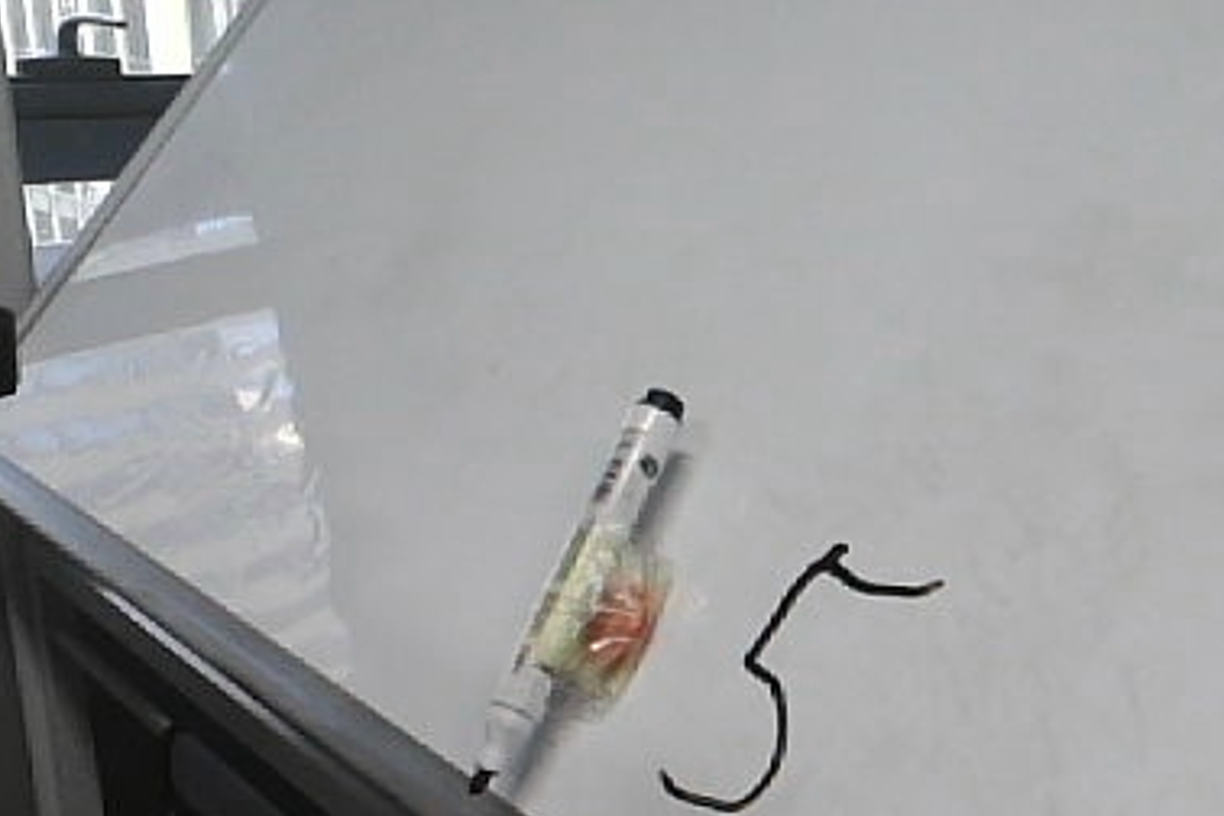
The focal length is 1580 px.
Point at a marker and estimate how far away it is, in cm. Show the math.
Position in the image: (636, 464)
Opposite edges: (477, 791), (668, 394)
Apparent span = √((668 - 477)² + (791 - 394)²) = 441 px
Actual span ≈ 13.3 cm
Distance from the camera = focal length · actual span / apparent span = 1580 · 13.3 / 441 = 47.7 cm
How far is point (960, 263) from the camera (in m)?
0.456
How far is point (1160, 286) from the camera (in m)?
0.406
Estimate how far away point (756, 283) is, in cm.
51.0
